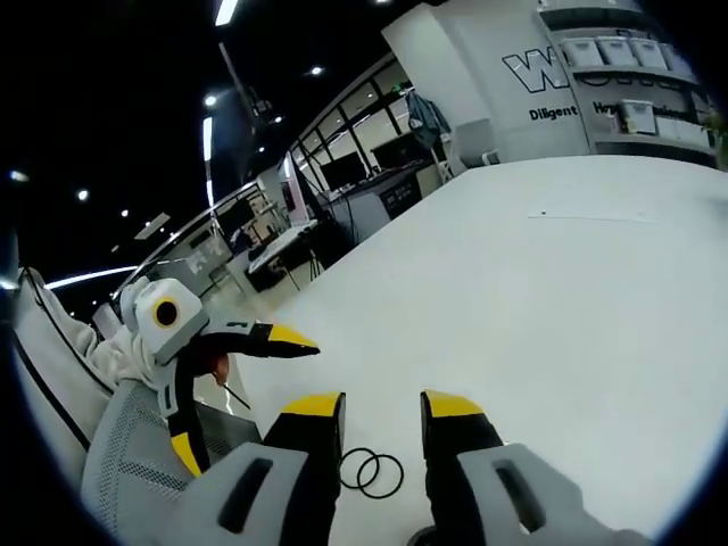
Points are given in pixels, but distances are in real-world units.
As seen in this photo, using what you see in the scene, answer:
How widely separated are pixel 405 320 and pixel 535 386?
19.5 centimetres

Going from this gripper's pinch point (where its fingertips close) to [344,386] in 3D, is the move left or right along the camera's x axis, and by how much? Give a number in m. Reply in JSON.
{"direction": "left", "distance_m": 0.043}

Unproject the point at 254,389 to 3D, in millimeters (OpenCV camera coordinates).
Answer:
(-201, 181, 329)

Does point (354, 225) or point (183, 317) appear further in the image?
point (354, 225)

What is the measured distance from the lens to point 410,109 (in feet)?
6.658

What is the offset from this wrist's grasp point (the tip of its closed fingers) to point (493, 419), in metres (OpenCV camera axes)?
(0.093, 0.054, 0.032)

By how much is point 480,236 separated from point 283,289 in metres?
3.118

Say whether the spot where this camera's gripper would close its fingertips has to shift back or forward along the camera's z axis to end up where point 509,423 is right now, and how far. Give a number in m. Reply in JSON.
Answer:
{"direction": "forward", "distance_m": 0.021}

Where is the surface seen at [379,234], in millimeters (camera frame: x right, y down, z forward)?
(9, -131, 702)

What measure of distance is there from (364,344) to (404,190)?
84.37 inches

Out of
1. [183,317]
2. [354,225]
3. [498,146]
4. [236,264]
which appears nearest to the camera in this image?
[183,317]

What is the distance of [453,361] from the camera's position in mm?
231

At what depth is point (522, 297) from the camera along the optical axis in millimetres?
253

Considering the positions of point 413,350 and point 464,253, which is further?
point 464,253

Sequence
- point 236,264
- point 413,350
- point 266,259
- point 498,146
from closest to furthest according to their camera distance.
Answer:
point 413,350 → point 266,259 → point 498,146 → point 236,264

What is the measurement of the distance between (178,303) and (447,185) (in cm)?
95.7

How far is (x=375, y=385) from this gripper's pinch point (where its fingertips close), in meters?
0.137

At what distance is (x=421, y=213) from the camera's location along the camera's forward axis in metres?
0.716

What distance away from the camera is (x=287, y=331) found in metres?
0.205

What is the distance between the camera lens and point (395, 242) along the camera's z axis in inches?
23.13

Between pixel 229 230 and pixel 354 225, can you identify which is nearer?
pixel 354 225

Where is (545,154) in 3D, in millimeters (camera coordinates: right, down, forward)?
(842, -625, 858)

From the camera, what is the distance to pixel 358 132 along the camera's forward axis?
12.172 ft

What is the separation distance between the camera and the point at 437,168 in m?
2.323

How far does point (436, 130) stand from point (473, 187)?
5.851 ft

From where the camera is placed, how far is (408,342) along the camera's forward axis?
0.934 ft

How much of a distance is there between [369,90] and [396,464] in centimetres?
429.7
